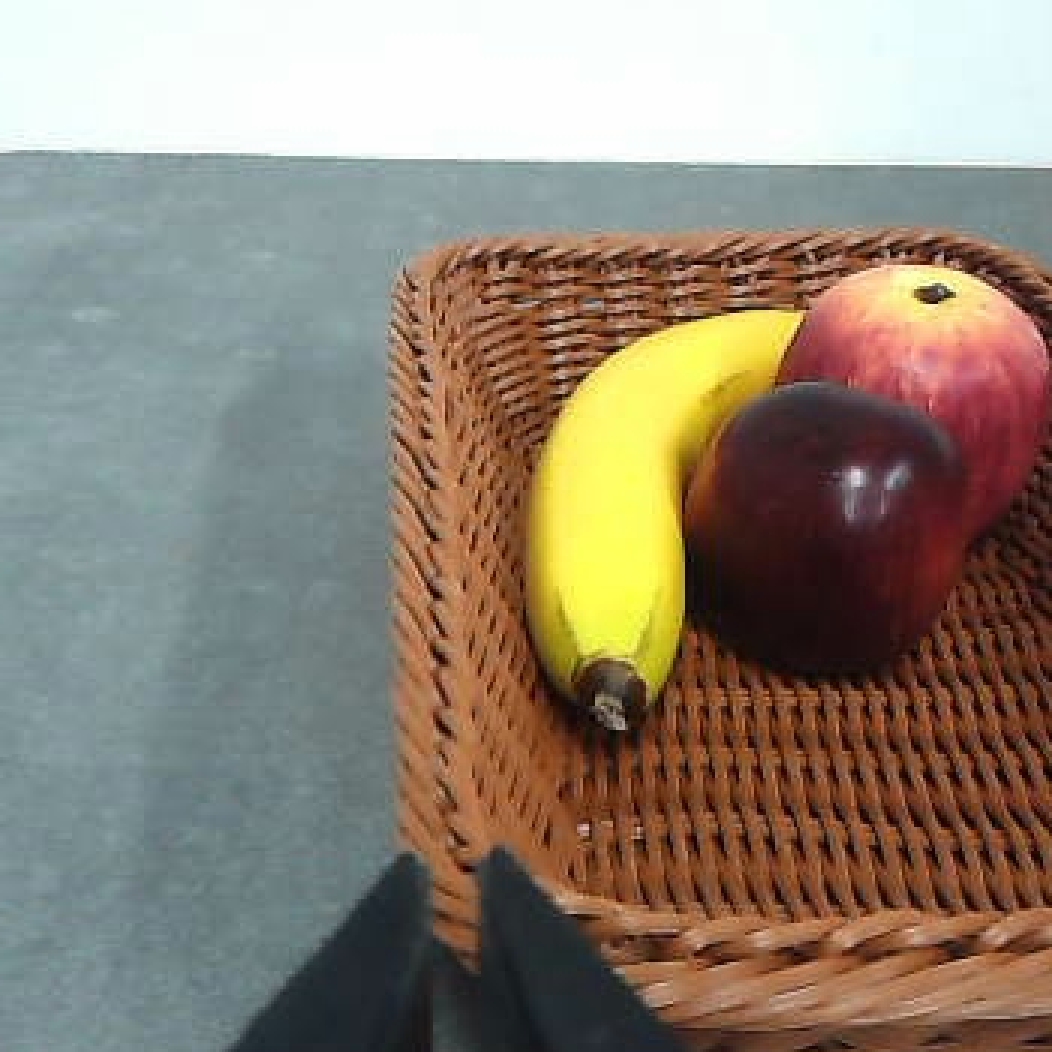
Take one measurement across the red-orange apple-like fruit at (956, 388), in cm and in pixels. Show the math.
True span ≈ 6.7 cm
Opposite edges: (830, 288), (1037, 453)
Span in the image = √((1037 - 830)² + (453 - 288)²) = 265 px
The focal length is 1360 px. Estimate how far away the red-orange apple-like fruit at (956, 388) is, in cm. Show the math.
Distance = focal length × true span / span in the image = 1360 × 6.7 / 265 = 34.4 cm
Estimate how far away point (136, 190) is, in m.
0.68
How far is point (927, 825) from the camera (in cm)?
28.1
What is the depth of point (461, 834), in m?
0.20
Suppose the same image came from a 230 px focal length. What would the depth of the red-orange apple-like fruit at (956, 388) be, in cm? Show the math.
Distance = focal length × true span / span in the image = 230 × 6.7 / 265 = 5.8 cm
